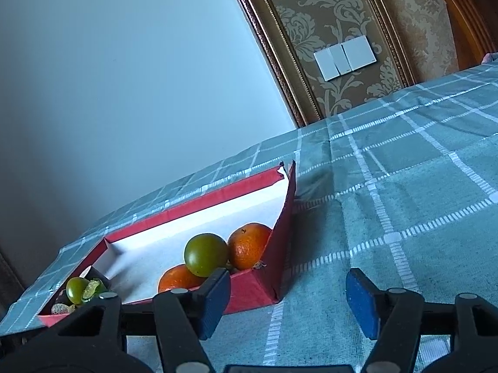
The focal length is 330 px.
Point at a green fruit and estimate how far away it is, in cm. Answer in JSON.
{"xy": [206, 254], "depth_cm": 23.6}
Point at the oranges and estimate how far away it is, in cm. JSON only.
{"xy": [249, 245], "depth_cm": 24.8}
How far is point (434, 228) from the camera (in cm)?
21.5
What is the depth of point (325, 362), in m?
0.16
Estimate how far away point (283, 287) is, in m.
0.23
